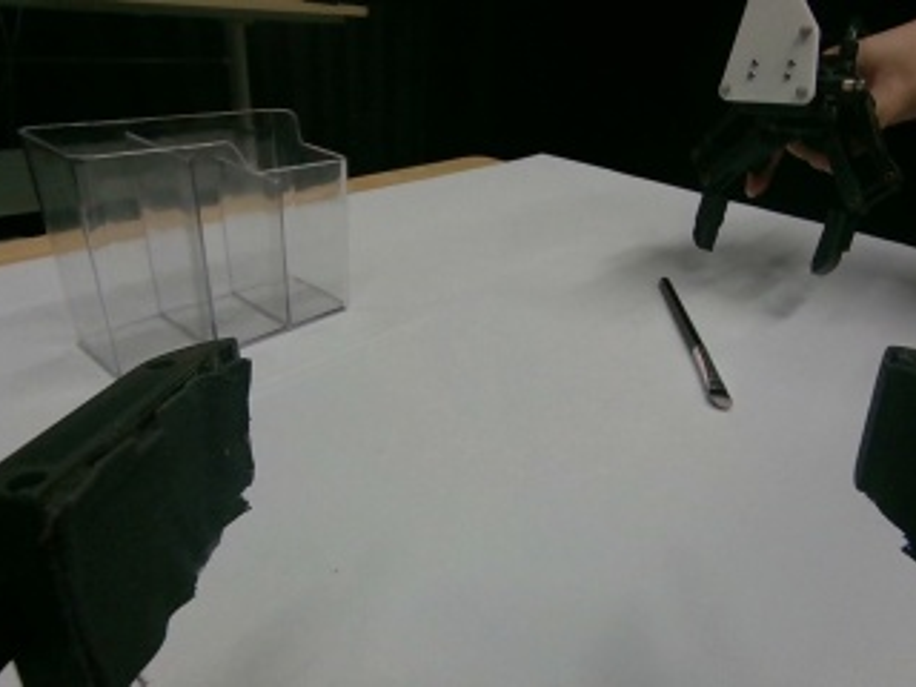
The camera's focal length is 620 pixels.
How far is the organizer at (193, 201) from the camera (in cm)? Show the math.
True size ≈ 13.4 cm
Edges: (57, 254), (345, 182)
Size in the image = √((345 − 57)² + (254 − 182)²) = 297 px
Distance from the camera = focal length × true size / size in the image = 620 × 13.4 / 297 = 28.0 cm
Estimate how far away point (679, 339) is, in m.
0.367
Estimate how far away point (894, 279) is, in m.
0.491
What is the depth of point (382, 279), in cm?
40.3
